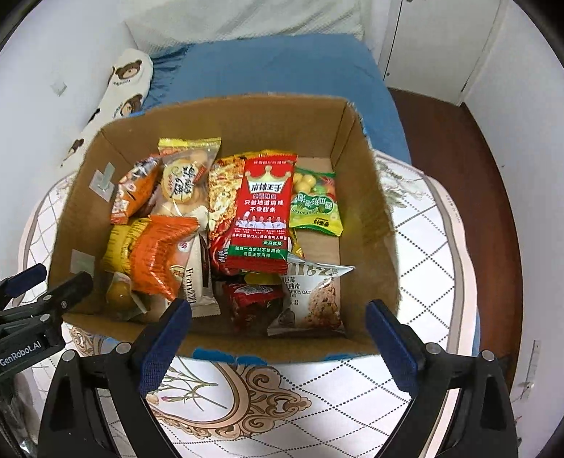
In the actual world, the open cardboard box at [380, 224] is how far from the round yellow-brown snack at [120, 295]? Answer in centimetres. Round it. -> Looks like 31 cm.
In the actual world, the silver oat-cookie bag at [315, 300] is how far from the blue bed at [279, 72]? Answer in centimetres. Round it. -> Looks like 114 cm.
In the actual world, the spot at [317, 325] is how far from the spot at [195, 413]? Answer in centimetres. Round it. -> Looks like 23 cm.
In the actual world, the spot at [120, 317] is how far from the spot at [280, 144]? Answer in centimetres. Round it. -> Looks like 33 cm.
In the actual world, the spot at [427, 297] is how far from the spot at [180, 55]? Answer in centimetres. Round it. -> Looks like 173 cm.
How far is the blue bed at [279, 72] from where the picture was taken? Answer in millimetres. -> Looks like 953 mm.
